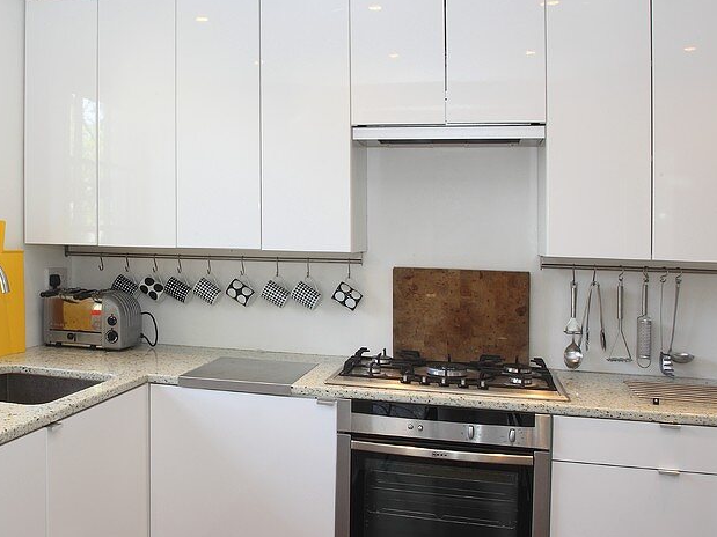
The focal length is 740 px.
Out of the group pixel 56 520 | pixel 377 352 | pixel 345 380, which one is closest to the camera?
pixel 56 520

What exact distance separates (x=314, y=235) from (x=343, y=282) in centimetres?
38

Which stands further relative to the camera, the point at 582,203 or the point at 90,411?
the point at 582,203

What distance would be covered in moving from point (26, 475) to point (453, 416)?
1.26 meters

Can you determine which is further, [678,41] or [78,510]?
[678,41]

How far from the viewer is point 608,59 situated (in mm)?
2557

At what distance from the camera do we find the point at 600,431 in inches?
89.7

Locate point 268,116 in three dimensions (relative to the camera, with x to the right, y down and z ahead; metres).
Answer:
(-0.34, -0.56, 2.71)

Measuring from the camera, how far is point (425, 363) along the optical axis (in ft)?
9.24

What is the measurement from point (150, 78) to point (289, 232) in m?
0.81

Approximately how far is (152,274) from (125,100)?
2.52ft

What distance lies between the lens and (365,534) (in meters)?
2.41

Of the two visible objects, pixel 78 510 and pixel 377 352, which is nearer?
pixel 78 510

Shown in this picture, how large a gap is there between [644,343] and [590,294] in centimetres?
25

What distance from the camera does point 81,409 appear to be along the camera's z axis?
2.08 m

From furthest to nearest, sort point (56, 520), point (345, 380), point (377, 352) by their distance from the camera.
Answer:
point (377, 352) → point (345, 380) → point (56, 520)

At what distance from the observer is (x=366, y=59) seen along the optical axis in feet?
8.70

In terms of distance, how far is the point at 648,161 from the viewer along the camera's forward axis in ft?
8.35

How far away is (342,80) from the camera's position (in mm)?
2665

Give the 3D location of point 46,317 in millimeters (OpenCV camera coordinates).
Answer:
(-1319, 208, 3010)

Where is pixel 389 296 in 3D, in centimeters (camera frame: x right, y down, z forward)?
(12, 11, 299)

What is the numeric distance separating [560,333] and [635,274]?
0.34 metres

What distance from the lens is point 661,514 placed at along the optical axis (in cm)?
226
